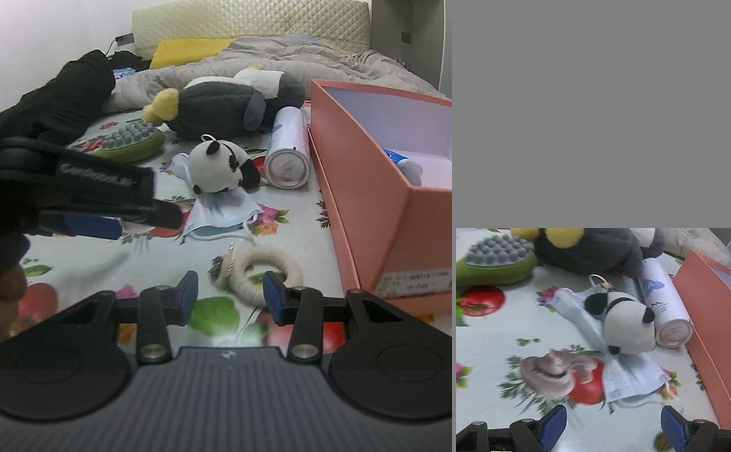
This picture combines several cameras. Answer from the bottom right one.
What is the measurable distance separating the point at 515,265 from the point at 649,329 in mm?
196

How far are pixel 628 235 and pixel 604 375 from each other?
0.223 metres

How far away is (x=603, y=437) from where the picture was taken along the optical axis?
0.191 metres

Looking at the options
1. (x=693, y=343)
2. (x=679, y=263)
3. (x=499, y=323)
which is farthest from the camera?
(x=679, y=263)

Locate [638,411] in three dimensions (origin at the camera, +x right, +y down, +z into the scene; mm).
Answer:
(47, 75, 224)

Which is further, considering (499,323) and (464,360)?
(499,323)

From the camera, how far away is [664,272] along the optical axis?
0.385 meters

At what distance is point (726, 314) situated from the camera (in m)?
0.265

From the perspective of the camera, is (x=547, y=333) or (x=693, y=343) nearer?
(x=547, y=333)

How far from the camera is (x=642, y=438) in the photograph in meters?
0.201

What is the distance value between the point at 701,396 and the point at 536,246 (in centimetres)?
33.9

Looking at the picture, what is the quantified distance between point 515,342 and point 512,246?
0.147 metres

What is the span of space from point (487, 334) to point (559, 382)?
100mm

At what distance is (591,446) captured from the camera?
182mm

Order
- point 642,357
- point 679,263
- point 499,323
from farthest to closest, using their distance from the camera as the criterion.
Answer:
point 679,263
point 642,357
point 499,323

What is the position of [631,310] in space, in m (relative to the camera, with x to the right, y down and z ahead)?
(0.039, -0.031, 0.228)

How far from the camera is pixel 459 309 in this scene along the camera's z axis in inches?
9.55

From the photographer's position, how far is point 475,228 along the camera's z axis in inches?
15.47

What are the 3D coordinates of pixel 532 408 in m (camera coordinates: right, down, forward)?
(-0.056, 0.061, 0.191)

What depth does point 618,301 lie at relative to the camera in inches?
10.00

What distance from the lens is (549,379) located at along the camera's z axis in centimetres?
22.0

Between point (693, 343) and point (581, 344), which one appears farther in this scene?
point (693, 343)

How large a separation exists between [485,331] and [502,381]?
0.233ft
